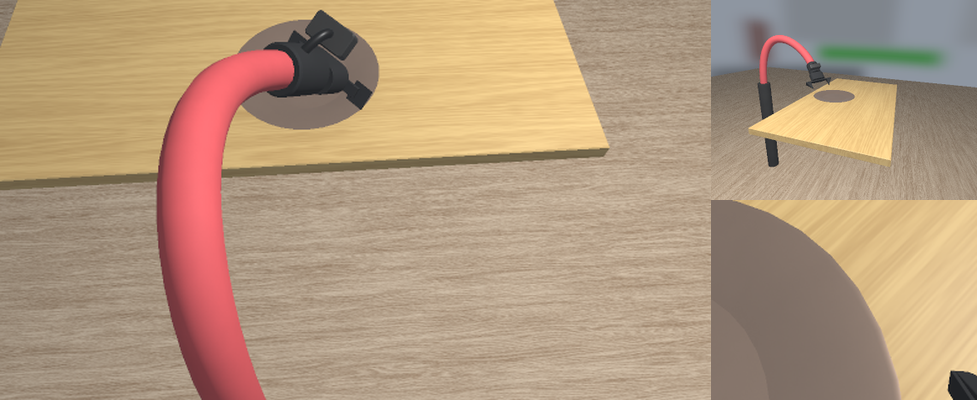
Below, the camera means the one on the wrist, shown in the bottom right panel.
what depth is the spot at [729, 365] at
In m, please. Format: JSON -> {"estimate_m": 0.188}
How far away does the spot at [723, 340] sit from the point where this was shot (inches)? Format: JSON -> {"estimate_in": 7.6}
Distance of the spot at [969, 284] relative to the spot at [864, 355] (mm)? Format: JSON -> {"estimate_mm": 70}
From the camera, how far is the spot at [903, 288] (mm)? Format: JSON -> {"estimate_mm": 210}
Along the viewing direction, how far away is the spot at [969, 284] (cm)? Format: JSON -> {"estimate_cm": 21.0}
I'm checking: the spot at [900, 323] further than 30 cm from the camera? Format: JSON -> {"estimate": false}
